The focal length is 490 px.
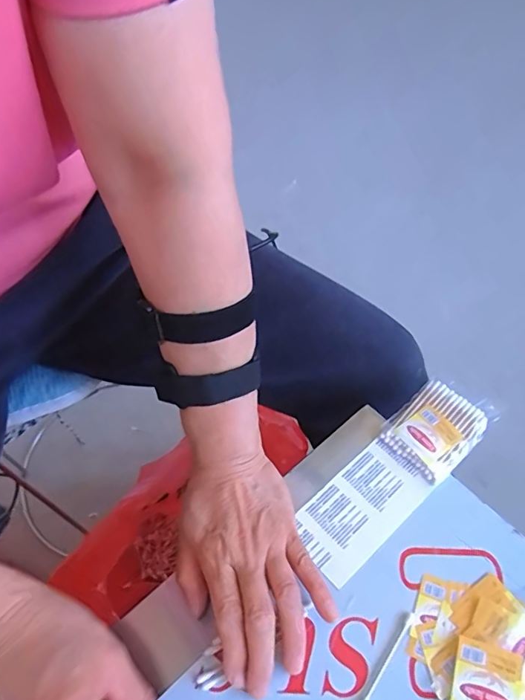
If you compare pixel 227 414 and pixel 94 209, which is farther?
pixel 94 209

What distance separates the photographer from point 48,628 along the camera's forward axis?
0.862 feet

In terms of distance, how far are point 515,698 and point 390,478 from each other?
156 mm

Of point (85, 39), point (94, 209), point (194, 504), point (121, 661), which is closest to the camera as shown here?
point (85, 39)

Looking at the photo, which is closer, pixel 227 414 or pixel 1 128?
pixel 1 128

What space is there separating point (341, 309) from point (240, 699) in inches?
12.70

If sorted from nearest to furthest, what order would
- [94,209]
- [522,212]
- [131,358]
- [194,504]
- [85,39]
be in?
[85,39] < [194,504] < [94,209] < [131,358] < [522,212]

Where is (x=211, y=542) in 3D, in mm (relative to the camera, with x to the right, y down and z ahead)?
(-34, 131, 322)

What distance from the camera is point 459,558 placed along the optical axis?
0.333m

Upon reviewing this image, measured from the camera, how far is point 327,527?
0.355 meters

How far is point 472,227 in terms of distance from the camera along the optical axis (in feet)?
5.701

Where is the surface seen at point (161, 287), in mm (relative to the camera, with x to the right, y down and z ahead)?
(-60, -36, 295)

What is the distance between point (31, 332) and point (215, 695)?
0.314m

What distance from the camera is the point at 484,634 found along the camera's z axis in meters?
0.298

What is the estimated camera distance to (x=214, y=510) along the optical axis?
13.19 inches

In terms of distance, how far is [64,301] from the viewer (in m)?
0.428

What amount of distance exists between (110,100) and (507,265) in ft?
5.572

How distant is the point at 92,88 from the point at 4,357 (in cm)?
26.2

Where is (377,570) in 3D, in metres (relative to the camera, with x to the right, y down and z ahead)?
(0.083, 0.158, 0.336)

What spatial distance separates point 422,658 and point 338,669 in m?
0.056

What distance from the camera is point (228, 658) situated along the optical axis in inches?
11.43

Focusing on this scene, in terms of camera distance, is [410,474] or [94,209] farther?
[94,209]

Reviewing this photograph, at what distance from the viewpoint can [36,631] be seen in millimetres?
260
